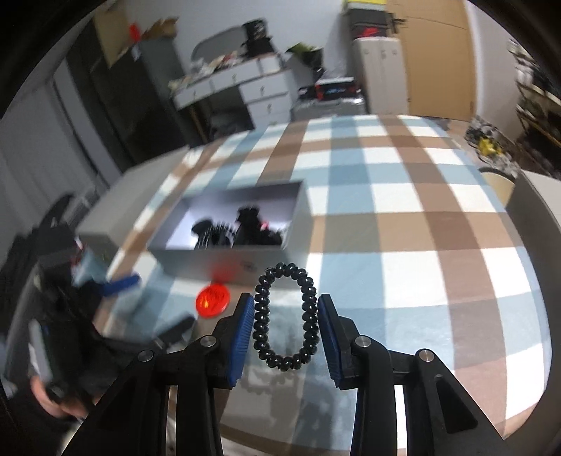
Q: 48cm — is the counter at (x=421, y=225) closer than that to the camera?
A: yes
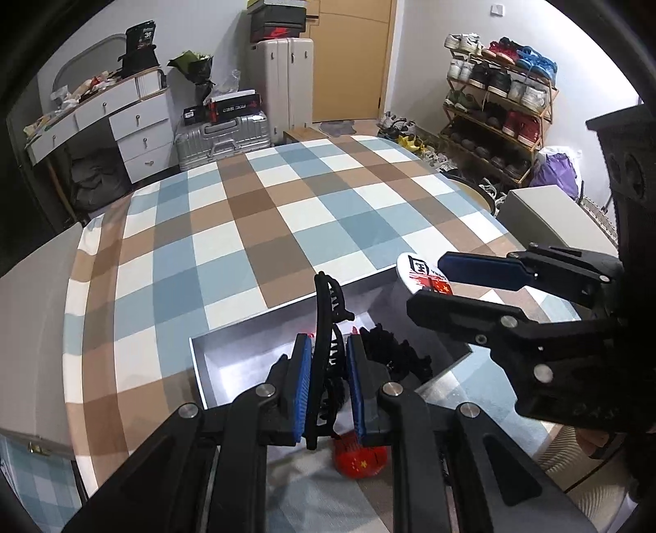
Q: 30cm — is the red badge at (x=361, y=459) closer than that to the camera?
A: yes
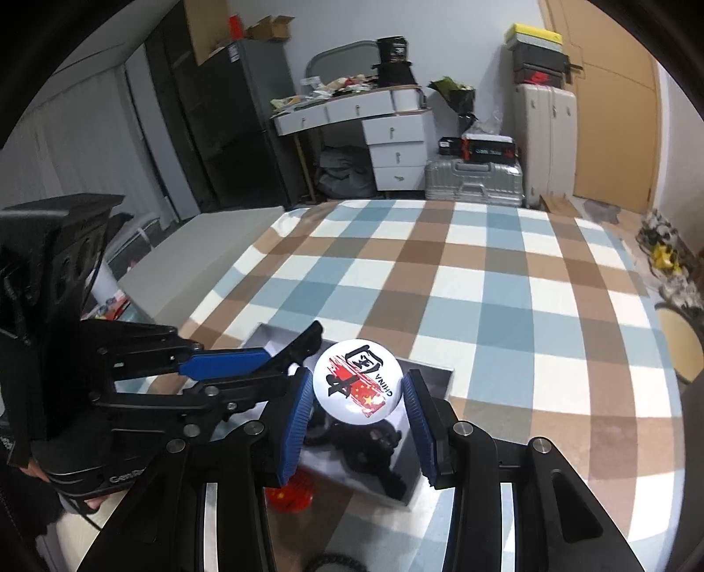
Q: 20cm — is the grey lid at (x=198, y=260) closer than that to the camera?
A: no
